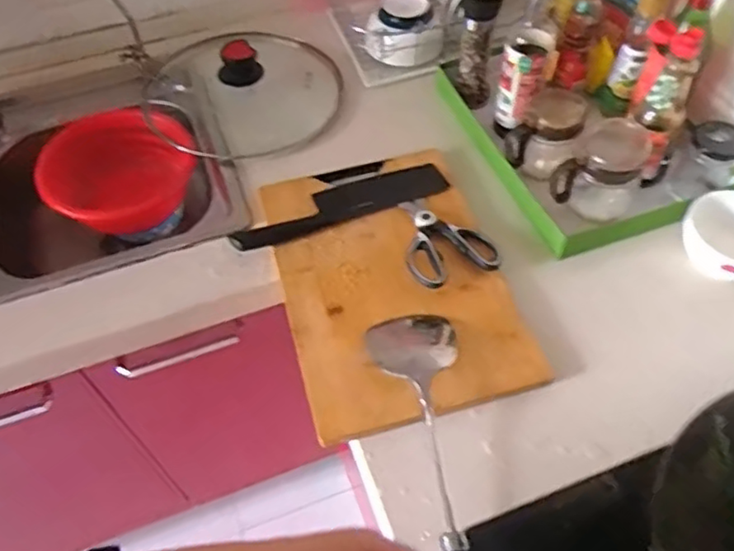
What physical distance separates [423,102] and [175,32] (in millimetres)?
485

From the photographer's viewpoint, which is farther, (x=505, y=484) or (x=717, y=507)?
(x=505, y=484)

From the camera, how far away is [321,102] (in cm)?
98.9

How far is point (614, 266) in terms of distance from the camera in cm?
76.2

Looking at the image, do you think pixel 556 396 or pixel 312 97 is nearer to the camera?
pixel 556 396

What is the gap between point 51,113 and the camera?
1074mm

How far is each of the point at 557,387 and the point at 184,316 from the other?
0.452m

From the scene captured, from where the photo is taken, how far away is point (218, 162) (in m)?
0.912

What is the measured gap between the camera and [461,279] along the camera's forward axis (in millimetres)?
748

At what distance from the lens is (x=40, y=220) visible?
3.493 ft

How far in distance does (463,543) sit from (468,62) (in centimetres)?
66.9

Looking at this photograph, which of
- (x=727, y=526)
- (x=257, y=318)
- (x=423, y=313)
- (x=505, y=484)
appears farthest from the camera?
(x=257, y=318)

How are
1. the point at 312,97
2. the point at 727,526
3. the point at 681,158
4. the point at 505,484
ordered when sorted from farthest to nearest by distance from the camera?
the point at 312,97
the point at 681,158
the point at 505,484
the point at 727,526

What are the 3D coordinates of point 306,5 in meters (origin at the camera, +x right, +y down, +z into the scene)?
(-0.114, -0.510, 1.178)

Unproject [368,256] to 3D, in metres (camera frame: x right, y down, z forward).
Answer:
(0.002, -0.024, 0.774)

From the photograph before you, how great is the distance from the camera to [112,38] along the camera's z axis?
1100 mm

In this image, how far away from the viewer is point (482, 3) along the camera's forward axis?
858 millimetres

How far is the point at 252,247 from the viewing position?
787mm

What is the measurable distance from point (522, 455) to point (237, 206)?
48.4cm

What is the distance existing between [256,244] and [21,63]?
619 mm

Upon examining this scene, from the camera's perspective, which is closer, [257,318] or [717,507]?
[717,507]

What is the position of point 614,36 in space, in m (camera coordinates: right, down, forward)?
(0.363, -0.351, 0.918)

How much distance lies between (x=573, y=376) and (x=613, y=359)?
50mm
